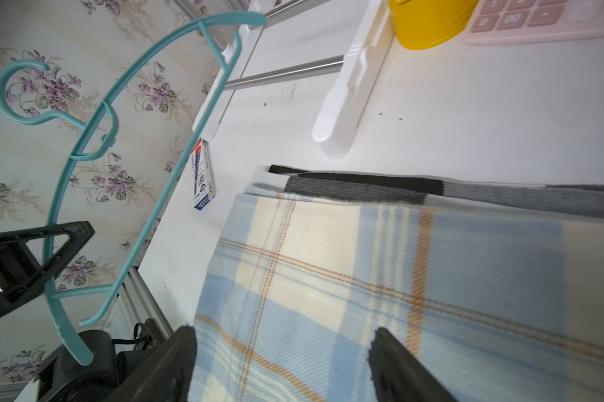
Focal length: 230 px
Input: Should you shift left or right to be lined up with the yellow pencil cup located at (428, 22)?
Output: Right, that's it.
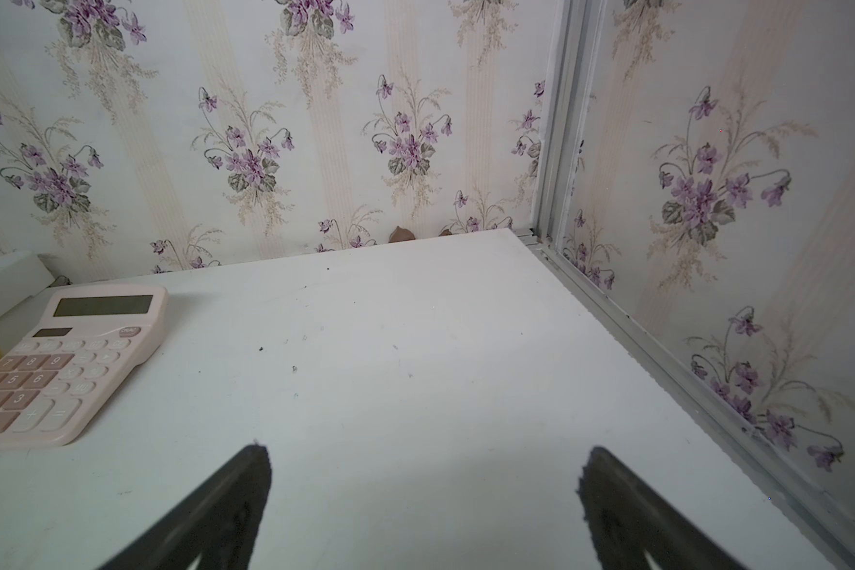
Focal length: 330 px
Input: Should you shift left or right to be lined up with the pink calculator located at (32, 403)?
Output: Left, that's it.
